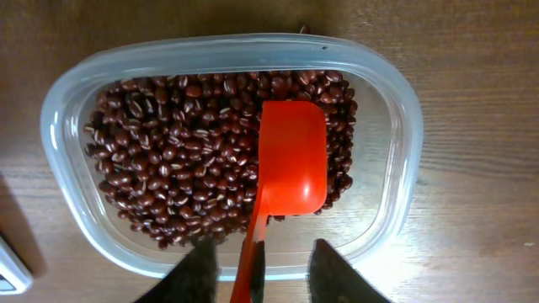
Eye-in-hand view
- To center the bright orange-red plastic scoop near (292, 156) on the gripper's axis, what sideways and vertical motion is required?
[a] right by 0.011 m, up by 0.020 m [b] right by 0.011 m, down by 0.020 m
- [a]
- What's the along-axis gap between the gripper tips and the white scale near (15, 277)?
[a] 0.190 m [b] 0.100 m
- [b]
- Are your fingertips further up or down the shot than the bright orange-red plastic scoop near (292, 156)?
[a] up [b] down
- [b]
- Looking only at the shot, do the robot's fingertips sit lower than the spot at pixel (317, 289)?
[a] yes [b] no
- [b]
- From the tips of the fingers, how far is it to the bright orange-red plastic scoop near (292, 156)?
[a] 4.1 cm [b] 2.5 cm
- [a]
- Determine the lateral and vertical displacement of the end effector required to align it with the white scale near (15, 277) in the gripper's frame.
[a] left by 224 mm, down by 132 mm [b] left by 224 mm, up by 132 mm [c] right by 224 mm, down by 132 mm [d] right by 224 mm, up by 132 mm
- [a]
